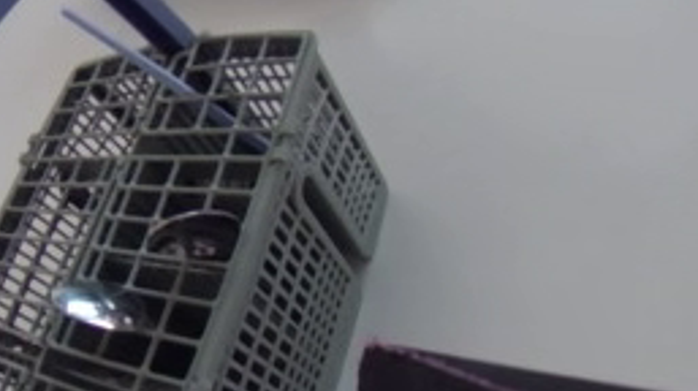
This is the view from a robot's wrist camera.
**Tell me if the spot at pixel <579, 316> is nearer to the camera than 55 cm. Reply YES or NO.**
YES.

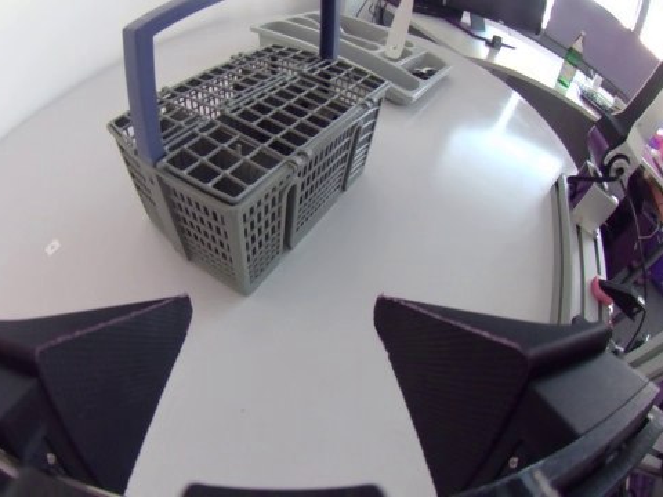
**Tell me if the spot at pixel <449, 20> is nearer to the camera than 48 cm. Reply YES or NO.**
NO.

